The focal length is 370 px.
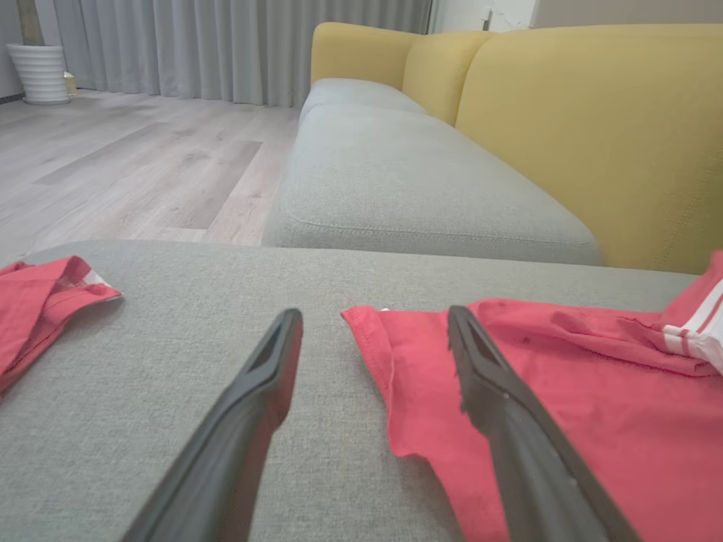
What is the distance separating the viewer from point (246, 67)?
10.860ft

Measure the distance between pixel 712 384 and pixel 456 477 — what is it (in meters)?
0.22

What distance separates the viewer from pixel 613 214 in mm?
641

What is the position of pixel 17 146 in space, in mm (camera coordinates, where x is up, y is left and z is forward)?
(593, 1629, 1738)

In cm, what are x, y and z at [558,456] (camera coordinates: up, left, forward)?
(-3.1, -3.3, 5.8)

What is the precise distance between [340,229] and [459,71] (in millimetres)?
1285

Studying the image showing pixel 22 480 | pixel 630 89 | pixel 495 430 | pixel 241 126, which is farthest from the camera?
pixel 241 126

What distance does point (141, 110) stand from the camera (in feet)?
8.98

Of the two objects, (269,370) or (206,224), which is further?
(206,224)

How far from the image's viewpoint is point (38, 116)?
227.7 centimetres

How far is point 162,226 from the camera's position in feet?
3.91

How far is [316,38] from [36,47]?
1.87 m

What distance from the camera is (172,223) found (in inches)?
47.96

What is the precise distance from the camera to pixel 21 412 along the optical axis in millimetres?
190

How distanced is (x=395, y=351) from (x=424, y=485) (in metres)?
0.07

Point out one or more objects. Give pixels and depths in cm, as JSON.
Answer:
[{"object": "garment", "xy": [605, 406], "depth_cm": 20.6}]

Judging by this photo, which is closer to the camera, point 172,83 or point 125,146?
point 125,146

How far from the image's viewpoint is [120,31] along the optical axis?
3.11 meters
